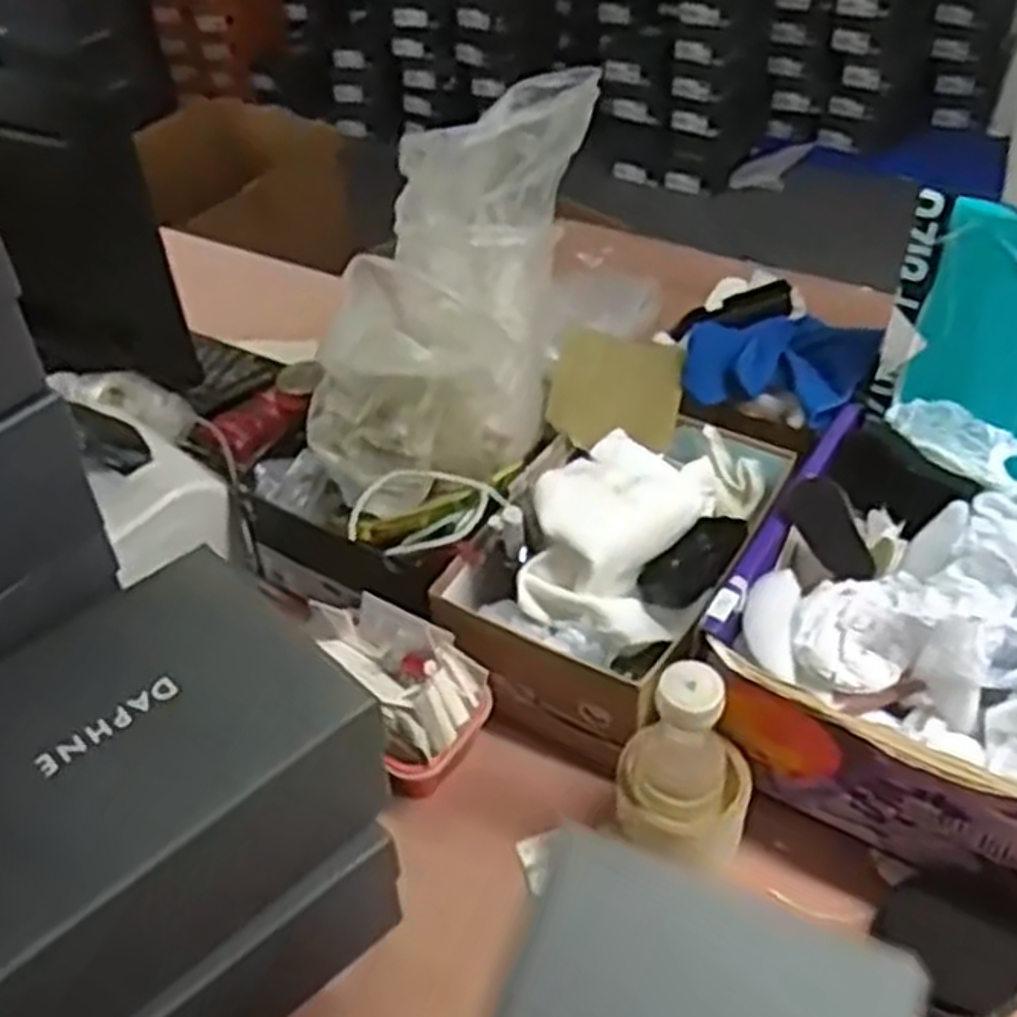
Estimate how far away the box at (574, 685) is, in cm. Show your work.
Edge pixels: (699, 421), (501, 716)
Physical size ≈ 28.8 cm
Size in the image = sqrt((699 - 501)^2 + (716 - 421)^2) = 355 px
Focal length ≈ 1050 px
Depth = focal length * physical size / size in the image = 1050 * 28.8 / 355 = 85.2 cm
